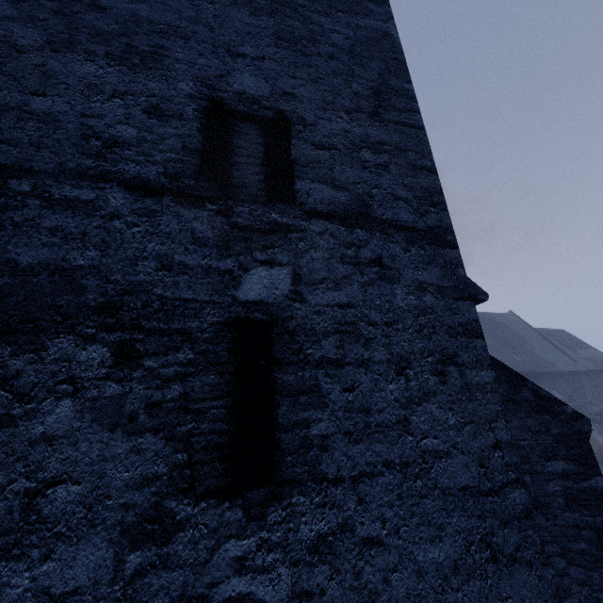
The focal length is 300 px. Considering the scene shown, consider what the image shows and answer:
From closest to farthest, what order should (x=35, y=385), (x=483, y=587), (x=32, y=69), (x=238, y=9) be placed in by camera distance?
(x=35, y=385), (x=483, y=587), (x=32, y=69), (x=238, y=9)

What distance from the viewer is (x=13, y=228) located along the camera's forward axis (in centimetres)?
151

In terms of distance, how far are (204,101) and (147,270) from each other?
54.2 inches

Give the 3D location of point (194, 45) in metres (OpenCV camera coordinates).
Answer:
(-0.82, -1.96, 2.31)

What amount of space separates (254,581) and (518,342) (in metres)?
31.1

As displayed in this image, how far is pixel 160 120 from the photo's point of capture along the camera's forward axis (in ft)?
6.52

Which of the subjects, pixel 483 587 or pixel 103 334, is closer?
pixel 103 334

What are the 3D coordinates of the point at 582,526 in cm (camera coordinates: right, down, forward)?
(358, 286, 384)

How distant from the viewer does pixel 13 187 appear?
1577mm

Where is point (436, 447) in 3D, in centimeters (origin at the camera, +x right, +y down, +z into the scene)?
(79, 85, 176)

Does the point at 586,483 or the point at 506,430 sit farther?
the point at 586,483

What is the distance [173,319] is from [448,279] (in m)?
1.90

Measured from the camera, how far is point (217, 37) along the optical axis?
242 centimetres

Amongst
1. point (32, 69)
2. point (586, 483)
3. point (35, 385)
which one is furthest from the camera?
point (586, 483)

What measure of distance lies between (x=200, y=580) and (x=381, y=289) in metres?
1.75

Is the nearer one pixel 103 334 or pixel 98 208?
pixel 103 334

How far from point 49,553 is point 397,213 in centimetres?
264

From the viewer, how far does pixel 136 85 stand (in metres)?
2.03

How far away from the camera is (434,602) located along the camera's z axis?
1.48 meters

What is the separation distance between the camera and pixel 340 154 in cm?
236

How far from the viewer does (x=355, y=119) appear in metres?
2.56

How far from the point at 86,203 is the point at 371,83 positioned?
2.63 metres

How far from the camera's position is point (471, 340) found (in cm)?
210
